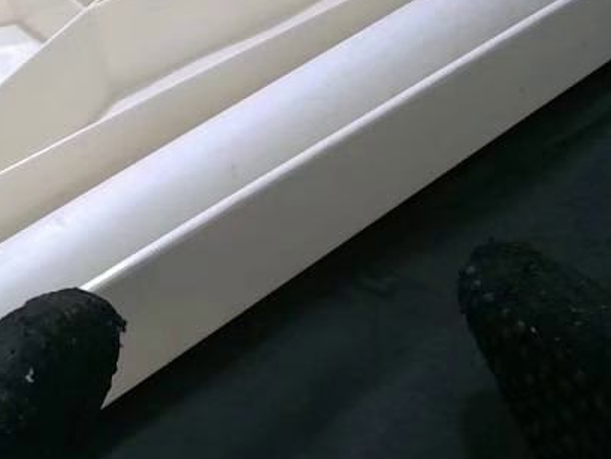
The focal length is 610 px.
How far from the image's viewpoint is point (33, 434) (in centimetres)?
6.6

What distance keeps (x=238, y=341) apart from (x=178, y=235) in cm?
3.4

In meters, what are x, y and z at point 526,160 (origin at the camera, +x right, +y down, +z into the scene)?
(0.066, -0.020, 0.187)

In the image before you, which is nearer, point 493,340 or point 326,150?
point 493,340

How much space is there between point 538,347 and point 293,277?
87 millimetres

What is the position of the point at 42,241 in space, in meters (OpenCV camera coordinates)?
(-0.058, 0.003, 0.130)

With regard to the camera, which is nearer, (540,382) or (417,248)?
(540,382)

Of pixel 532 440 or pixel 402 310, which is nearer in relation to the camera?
pixel 532 440

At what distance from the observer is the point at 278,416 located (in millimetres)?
137

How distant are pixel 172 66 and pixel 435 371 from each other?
155 millimetres

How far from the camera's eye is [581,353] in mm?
73

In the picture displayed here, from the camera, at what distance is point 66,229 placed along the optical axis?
0.435 feet

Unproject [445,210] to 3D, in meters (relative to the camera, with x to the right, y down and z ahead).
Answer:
(0.039, -0.005, 0.175)

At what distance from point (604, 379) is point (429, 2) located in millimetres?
145

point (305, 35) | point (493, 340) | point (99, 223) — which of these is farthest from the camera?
point (305, 35)

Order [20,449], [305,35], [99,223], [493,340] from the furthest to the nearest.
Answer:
[305,35]
[99,223]
[493,340]
[20,449]

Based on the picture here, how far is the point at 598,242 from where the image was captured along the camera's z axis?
16.2 centimetres

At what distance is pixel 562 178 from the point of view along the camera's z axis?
0.594 ft

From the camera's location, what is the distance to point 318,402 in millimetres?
138

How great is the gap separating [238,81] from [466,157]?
2.85 inches

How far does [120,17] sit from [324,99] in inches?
4.05

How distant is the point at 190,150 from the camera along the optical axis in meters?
0.15

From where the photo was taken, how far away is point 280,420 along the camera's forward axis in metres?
0.14
